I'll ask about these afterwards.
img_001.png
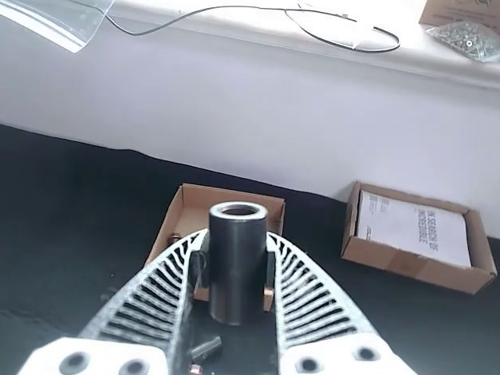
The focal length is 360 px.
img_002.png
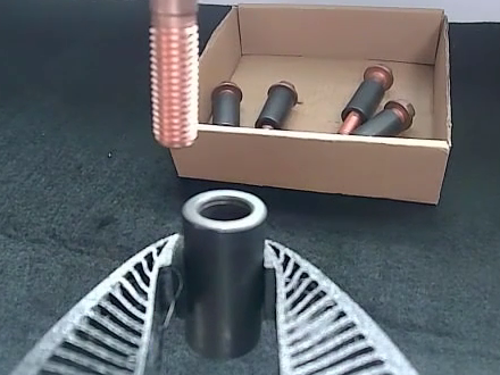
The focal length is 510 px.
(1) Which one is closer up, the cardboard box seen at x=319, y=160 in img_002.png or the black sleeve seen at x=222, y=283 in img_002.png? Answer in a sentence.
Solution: That's the black sleeve.
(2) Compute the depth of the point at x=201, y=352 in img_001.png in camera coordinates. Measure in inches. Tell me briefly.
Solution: About 15.8 inches.
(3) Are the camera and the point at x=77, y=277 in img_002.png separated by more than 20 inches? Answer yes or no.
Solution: no
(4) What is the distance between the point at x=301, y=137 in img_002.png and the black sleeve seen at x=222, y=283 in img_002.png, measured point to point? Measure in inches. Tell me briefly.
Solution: Just about 6.3 inches.
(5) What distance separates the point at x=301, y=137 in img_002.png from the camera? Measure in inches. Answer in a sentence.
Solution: It's roughly 10.5 inches from the lens.
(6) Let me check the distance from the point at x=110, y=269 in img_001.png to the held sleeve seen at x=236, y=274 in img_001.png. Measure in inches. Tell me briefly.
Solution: About 16.0 inches, straight-line.
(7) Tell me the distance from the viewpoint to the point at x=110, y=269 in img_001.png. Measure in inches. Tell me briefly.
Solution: About 18.8 inches from the camera.
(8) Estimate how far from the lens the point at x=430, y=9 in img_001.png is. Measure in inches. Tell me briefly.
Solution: Close to 16.6 inches.
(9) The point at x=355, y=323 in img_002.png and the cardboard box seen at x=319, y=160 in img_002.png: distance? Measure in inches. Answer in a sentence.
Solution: That's roughly 7.2 inches.
